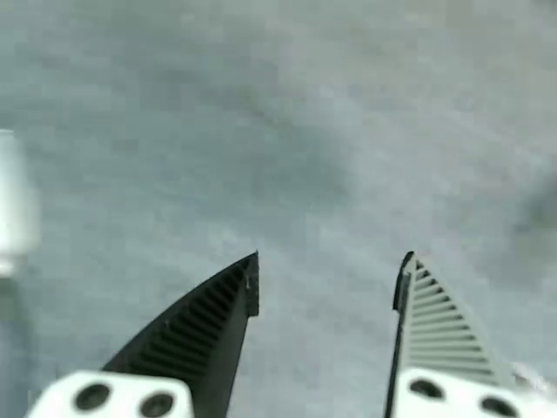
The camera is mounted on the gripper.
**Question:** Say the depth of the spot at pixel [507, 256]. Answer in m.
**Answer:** roughly 0.152 m

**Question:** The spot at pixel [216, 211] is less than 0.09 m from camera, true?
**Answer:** no

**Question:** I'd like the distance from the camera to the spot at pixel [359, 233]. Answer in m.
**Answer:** roughly 0.154 m

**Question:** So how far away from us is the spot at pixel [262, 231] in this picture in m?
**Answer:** roughly 0.155 m

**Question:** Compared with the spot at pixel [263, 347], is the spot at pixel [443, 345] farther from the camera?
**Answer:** no

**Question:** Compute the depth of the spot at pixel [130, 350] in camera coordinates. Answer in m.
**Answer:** roughly 0.085 m

